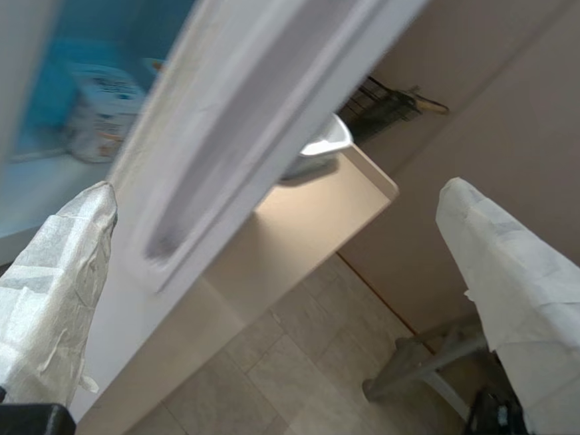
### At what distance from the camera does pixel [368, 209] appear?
0.82 m

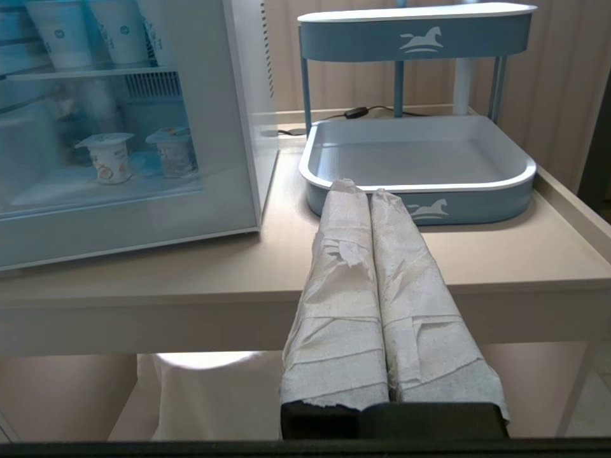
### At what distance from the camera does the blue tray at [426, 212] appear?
0.54 m

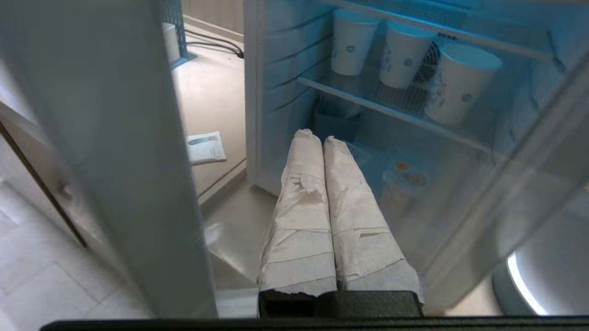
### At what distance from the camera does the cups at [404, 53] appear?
0.43 m

